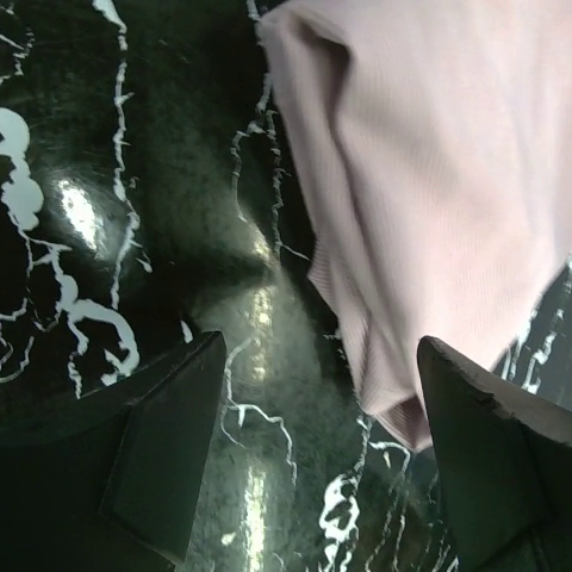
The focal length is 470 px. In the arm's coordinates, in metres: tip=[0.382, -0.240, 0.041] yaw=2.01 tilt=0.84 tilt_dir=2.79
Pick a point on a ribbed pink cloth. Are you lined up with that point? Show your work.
Ribbed pink cloth: at (435, 113)
Where the gripper would land if lowered vertically: (271, 322)
Offset right in the image ≈ 0.020 m
Offset up in the image ≈ 0.071 m
Image right, in the arm's axes = (cos(yaw), sin(yaw)) = (cos(2.01), sin(2.01)) = (-0.425, 0.905)
Image up, in the arm's axes = (-sin(yaw), cos(yaw)) = (-0.905, -0.425)
Move = offset right · image right + offset up · image up = 0.020 · (-0.425, 0.905) + 0.071 · (-0.905, -0.425) = (-0.073, -0.012) m
Target = tip + move = (0.382, -0.240) + (-0.073, -0.012) = (0.309, -0.252) m
Length of the move = √((-0.073)² + (-0.012)²) = 0.074 m
Lined up (within 0.02 m)? 0.074 ≥ 0.02, so no
